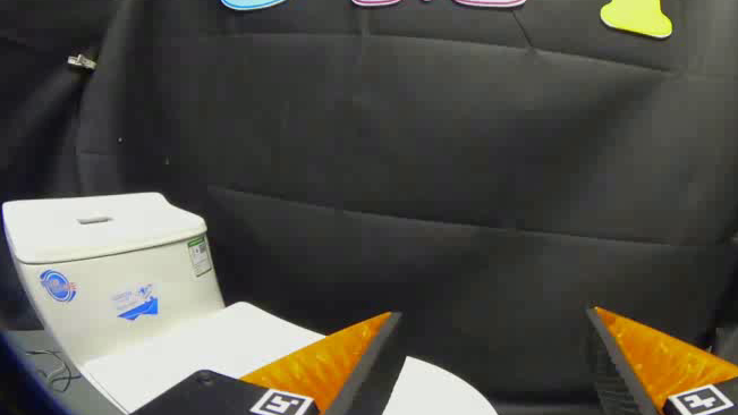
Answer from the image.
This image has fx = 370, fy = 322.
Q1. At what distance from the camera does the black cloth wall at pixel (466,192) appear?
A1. around 66.9 cm

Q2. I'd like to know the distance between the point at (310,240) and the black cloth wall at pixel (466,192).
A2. around 34.5 cm

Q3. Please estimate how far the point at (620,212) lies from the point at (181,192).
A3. around 100.2 cm

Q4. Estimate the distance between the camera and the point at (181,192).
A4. around 87.4 cm

